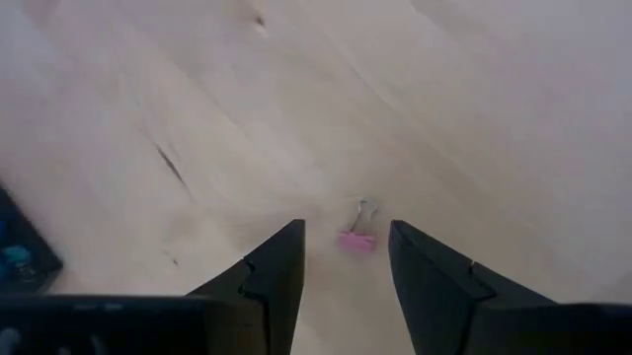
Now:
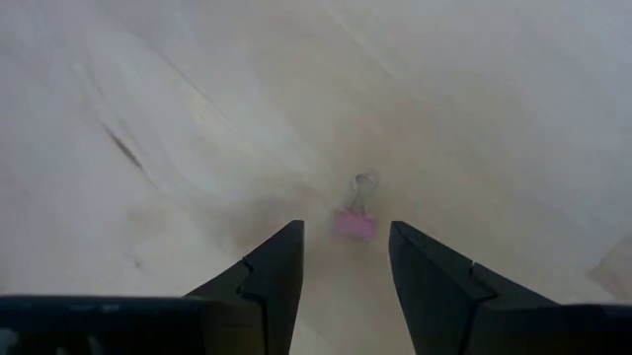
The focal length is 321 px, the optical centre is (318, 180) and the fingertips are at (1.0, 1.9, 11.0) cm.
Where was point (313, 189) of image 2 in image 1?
[323, 208]
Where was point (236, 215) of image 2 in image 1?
[257, 226]
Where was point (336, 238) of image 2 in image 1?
[340, 253]
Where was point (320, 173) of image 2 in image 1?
[329, 194]
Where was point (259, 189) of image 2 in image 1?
[277, 205]
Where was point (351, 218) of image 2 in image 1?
[354, 237]
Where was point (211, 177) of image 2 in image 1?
[238, 191]
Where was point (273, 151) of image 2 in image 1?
[289, 172]
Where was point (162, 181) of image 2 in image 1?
[197, 192]
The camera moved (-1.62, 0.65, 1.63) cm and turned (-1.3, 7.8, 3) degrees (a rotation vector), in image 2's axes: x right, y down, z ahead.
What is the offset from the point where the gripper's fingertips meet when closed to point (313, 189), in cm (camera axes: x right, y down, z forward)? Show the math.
Same point in image 1: (323, 208)
Lens distortion: small
Without the rotation = (323, 208) rotated by (1.3, -7.8, -3) degrees = (280, 202)
Disparity in x = 280 − 313 = -33 px
Pixels from centre = 280 − 318 = -38 px
Depth = (focal length × move right − pixels from centre × move ahead) ÷ disparity = (321 × (-1.62) − (-38) × 1.63) ÷ (-33) = (-520.02 − (-61.94)) ÷ (-33) = -458.08 ÷ (-33) = 13.9 cm
Right of the camera = (x − centre x) × depth ÷ focal length = (313 − 318) × 13.9 ÷ 321 = -0.2 cm
Down from the camera = (y − centre y) × depth ÷ focal length = (189 − 180) × 13.9 ÷ 321 = 0.4 cm
From the fingertips = (right, down, depth) − fingertips = (-0.2, 0.4, 13.9) − (1.0, 1.9, 11.0) = (-1.2, -1.5, 2.9) cm
Is that point where the fingertips would close? no
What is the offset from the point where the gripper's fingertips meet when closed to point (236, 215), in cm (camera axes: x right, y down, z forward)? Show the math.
Same point in image 1: (257, 226)
Lens distortion: small
Without the rotation = (257, 226) rotated by (1.3, -7.8, -3) degrees = (213, 224)
Disparity in x = 213 − 236 = -23 px
Pixels from centre = 213 − 318 = -105 px
Depth = (focal length × move right − pixels from centre × move ahead) ÷ disparity = (321 × (-1.62) − (-105) × 1.63) ÷ (-23) = (-520.02 − (-171.15)) ÷ (-23) = -348.87 ÷ (-23) = 15.2 cm
Right of the camera = (x − centre x) × depth ÷ focal length = (236 − 318) × 15.2 ÷ 321 = -3.9 cm
Down from the camera = (y − centre y) × depth ÷ focal length = (215 − 180) × 15.2 ÷ 321 = 1.7 cm
From the fingertips = (right, down, depth) − fingertips = (-3.9, 1.7, 15.2) − (1.0, 1.9, 11.0) = (-4.9, -0.2, 4.2) cm
Is that point where the fingertips would close? no
